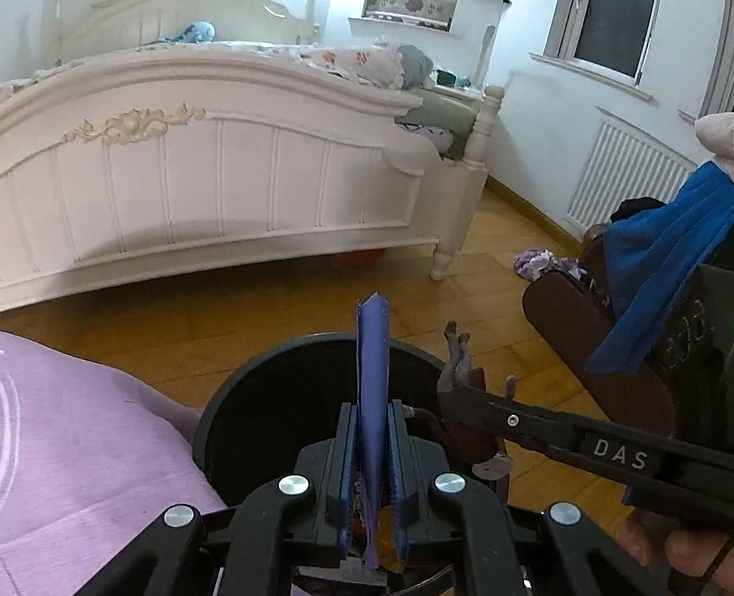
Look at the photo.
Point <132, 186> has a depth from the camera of 69cm.
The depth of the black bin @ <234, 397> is 33cm.
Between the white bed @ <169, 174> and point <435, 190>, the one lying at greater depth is point <435, 190>.
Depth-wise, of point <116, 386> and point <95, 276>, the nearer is point <116, 386>.
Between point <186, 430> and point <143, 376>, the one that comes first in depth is point <186, 430>.
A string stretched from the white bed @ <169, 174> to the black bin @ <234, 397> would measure 64cm.
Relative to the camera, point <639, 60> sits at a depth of 120cm.
